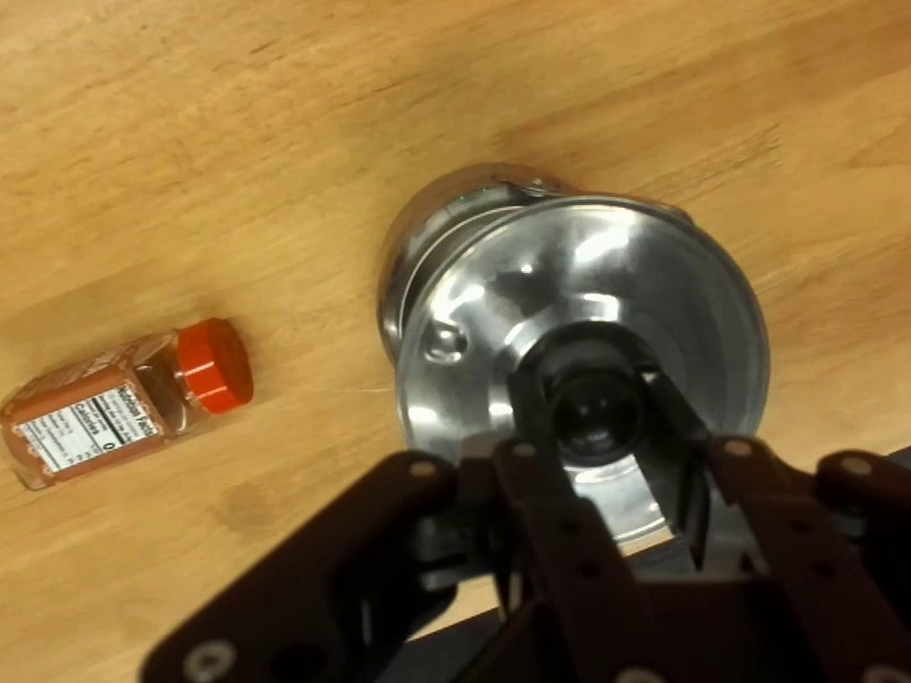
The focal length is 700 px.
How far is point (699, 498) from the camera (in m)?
0.134
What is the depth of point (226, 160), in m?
0.313
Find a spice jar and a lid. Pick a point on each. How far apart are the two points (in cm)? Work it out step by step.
Spice jar: pixel (111, 406), depth ~ 30.4 cm
Lid: pixel (212, 357), depth ~ 30.8 cm
Offset across the image ~ 4.8 cm
Depth offset = 30.8 - 30.4 = 0.4 cm
Distance = sqrt(offset across the image**2 + depth offset**2) = sqrt(4.8**2 + 0.4**2) = 4.8 cm
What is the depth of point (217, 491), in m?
0.377
